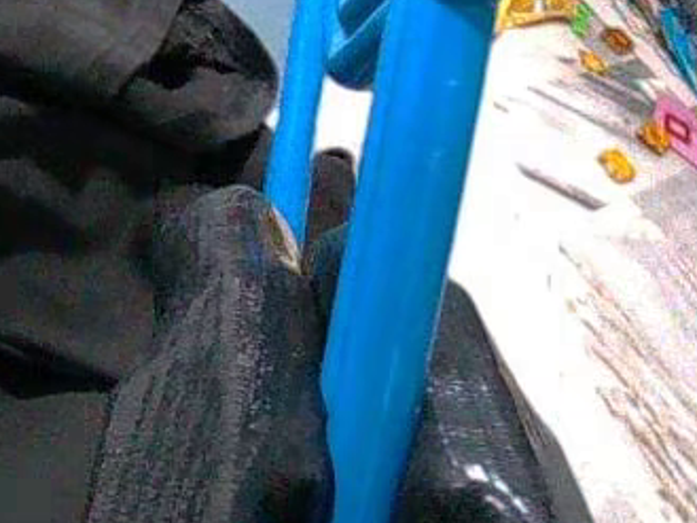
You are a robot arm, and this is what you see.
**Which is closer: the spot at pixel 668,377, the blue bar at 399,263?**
the blue bar at 399,263

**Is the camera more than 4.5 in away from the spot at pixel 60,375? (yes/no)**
yes

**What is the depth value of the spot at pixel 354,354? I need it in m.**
0.063 m

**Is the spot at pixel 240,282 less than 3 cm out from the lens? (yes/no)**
no

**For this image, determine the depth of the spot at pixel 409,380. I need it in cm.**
6.3 cm

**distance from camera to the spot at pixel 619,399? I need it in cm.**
139.6 cm

